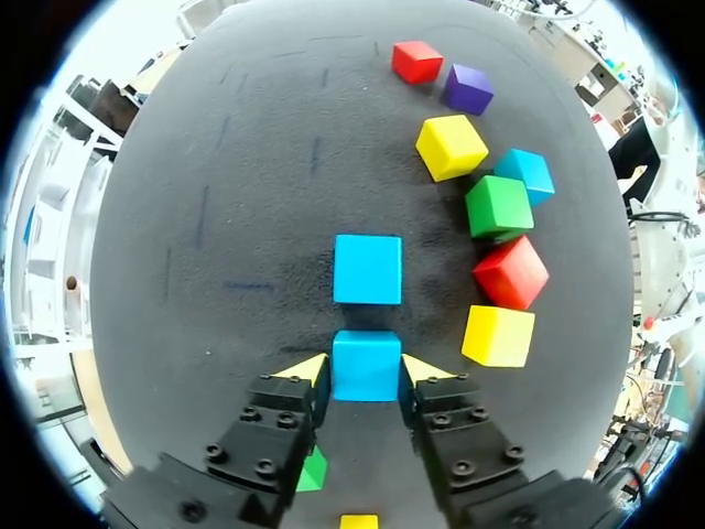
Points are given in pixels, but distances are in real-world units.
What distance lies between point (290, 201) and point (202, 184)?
80 mm

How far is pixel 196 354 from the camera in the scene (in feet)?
0.406

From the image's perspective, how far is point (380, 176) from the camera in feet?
0.453

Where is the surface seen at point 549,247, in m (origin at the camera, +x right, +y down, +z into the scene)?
(0.143, -0.017, 0.136)

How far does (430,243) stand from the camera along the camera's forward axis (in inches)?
5.30

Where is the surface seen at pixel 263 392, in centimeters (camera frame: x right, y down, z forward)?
(-3.4, 4.3, 6.7)

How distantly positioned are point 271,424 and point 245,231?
115mm

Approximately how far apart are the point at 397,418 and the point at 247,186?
0.180 metres

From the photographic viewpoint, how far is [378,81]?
14.9 centimetres

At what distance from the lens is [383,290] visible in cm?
10.2

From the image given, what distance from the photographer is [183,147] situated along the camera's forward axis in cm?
14.1

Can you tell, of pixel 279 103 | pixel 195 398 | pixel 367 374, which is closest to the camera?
pixel 367 374

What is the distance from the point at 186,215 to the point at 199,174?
34mm

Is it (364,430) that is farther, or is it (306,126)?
(306,126)

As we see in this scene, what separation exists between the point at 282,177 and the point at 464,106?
15.2 centimetres

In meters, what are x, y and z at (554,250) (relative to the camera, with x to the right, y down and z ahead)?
(0.150, -0.015, 0.136)

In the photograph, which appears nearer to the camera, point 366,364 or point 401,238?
point 366,364

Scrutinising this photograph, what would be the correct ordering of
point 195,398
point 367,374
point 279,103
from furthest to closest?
point 279,103 → point 195,398 → point 367,374

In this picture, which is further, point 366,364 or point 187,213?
point 187,213

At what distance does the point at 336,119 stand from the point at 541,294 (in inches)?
7.74

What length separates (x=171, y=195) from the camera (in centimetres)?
13.6

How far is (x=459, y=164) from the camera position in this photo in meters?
0.119

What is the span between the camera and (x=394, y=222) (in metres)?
0.135
